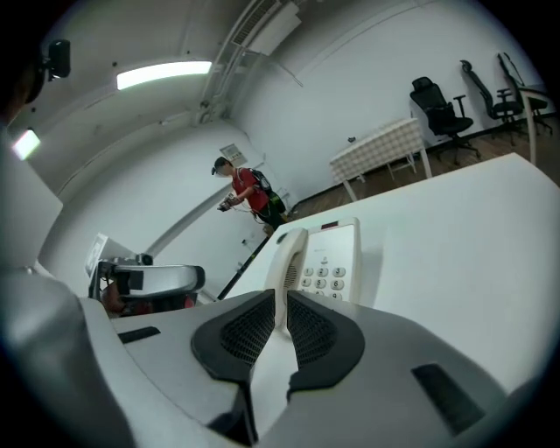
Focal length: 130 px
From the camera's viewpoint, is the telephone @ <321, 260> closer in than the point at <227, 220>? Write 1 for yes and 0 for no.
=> 1
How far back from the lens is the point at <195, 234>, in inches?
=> 73.9 in
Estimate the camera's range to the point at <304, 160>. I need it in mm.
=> 2455 mm
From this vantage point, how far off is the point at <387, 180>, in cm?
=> 151.6 cm
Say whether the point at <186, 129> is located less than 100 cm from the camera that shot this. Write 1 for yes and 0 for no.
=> 0
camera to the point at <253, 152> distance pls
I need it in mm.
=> 2764 mm
